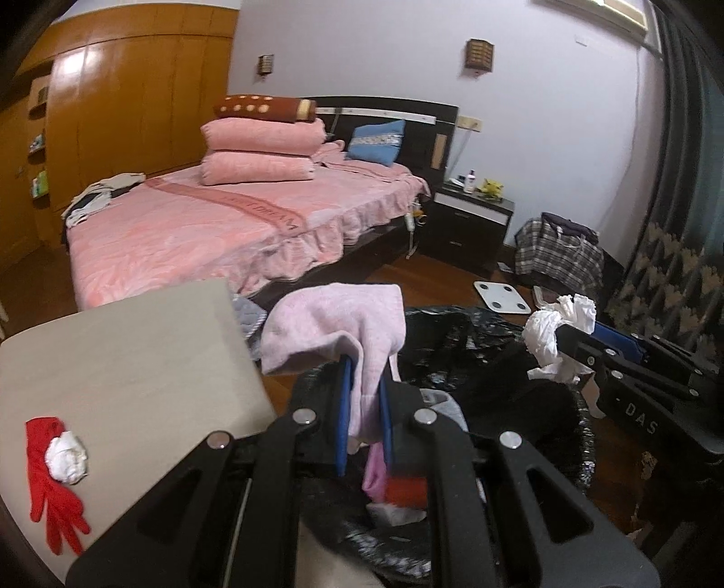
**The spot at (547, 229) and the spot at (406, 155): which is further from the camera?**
The spot at (406, 155) is farther.

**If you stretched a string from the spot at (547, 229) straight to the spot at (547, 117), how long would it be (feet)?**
Straight line: 2.6 ft.

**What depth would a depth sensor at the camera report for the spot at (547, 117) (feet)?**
4.1 ft from the camera.

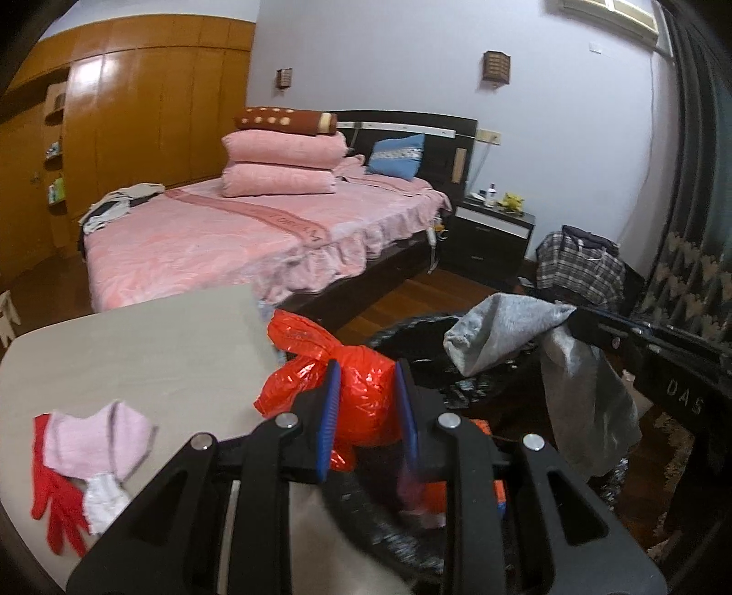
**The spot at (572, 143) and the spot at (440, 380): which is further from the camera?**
The spot at (572, 143) is farther.

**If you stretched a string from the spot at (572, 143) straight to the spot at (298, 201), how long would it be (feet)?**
Straight line: 5.8 ft.

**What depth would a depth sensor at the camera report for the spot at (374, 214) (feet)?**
3.9 ft from the camera.

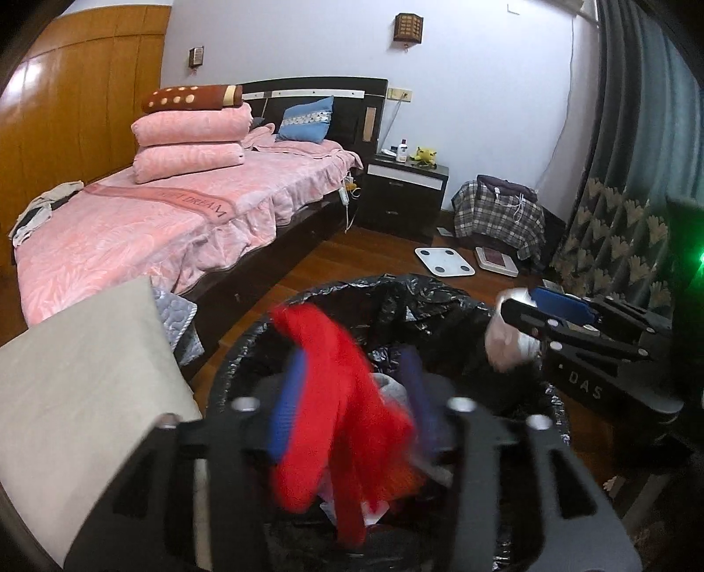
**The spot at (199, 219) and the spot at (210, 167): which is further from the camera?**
The spot at (210, 167) is farther.

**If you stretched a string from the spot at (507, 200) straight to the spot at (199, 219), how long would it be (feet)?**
Straight line: 5.3 ft.

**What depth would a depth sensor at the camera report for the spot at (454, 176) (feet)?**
5.6 ft from the camera.

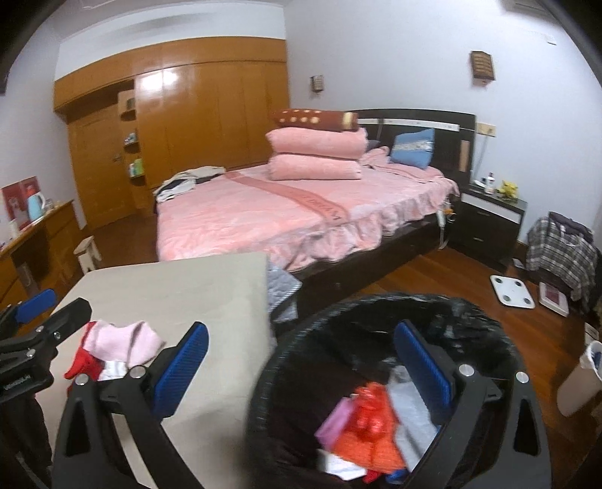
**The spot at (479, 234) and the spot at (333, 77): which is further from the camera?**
The spot at (333, 77) is farther.

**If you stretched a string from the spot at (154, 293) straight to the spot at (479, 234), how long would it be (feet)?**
Straight line: 5.7 ft.

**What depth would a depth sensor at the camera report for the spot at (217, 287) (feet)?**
1.4 ft from the camera.

